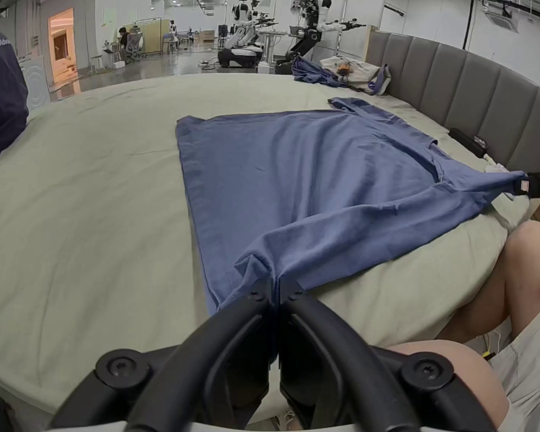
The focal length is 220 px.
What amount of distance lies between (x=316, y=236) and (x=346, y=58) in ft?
3.79

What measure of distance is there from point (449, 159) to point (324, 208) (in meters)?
0.42

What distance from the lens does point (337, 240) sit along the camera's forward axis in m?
0.20

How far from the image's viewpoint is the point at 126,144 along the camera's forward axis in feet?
1.14

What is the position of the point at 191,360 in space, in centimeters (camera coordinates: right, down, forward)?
(-2.4, 4.6, 5.6)

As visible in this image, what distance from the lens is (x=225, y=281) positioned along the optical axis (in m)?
0.19

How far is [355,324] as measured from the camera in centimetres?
17.1

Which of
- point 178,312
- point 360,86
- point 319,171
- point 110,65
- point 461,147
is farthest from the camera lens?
point 110,65

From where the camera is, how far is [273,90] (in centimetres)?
67.1

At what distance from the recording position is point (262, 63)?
9.712 feet

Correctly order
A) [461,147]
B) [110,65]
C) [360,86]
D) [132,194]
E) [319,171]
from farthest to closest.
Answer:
[110,65] → [360,86] → [461,147] → [319,171] → [132,194]

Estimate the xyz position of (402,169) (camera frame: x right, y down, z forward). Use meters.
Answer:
(0.249, -0.081, 0.351)

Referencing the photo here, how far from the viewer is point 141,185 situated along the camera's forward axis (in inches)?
10.60

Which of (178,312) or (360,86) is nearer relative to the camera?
(178,312)

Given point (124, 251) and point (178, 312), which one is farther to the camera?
point (124, 251)

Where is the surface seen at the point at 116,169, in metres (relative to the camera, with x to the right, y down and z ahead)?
(-0.250, -0.067, 0.289)

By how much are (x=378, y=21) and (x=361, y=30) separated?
40.5 centimetres

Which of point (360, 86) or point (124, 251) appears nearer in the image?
point (124, 251)

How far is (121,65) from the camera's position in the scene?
3851 mm

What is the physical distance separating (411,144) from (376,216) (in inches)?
13.34

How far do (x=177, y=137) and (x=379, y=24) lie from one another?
291.6 centimetres

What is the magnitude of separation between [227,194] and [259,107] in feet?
1.19

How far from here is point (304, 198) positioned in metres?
0.27
